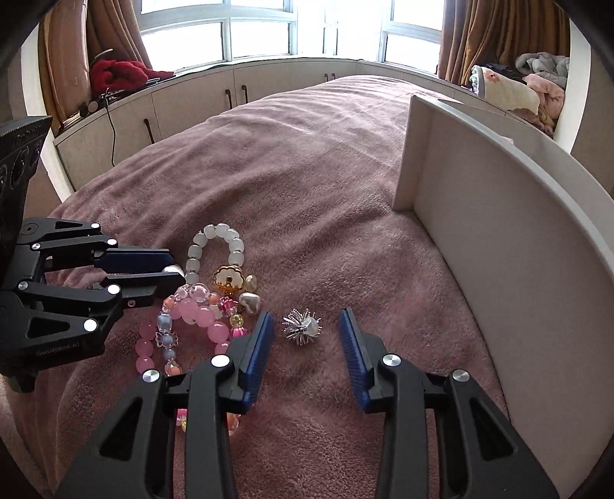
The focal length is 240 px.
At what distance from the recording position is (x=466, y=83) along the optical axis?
1.085 m

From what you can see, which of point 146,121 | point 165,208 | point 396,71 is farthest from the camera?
point 396,71

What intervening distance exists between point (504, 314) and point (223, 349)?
15.1cm

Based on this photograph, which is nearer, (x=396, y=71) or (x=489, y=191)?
(x=489, y=191)

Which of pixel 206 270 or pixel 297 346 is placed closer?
pixel 297 346

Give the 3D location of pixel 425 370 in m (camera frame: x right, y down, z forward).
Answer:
(0.061, 0.059, 0.100)

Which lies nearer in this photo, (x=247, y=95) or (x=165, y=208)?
(x=165, y=208)

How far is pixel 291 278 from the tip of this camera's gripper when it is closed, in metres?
0.027

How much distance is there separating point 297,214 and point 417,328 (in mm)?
112

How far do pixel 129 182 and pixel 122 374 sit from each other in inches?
8.32

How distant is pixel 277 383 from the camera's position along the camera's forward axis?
102mm

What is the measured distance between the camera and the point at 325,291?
133 millimetres

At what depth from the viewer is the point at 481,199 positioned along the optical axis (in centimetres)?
9.7

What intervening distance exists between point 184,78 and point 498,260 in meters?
0.928

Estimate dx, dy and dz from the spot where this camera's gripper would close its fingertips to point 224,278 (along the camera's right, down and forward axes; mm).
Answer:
(-49, -23, 1)

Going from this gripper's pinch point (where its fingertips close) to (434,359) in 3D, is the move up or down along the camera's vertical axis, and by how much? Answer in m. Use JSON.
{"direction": "down", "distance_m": 0.019}

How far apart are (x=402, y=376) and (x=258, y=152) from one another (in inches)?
9.13

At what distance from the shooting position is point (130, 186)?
0.657ft

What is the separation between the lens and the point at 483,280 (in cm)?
10.7

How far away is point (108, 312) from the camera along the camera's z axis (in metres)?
0.084

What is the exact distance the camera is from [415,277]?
137 millimetres

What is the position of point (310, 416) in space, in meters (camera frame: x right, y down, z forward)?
(0.002, 0.075, 0.091)

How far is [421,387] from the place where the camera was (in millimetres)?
60

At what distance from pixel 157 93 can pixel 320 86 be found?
53.3 centimetres

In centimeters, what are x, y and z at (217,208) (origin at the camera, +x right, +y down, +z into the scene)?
(-7.1, -3.7, 17.4)

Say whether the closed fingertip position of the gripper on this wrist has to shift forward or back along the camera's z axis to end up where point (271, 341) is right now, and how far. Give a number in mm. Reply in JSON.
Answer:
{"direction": "back", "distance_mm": 24}

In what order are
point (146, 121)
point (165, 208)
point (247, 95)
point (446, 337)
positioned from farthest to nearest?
point (247, 95) > point (146, 121) > point (165, 208) > point (446, 337)
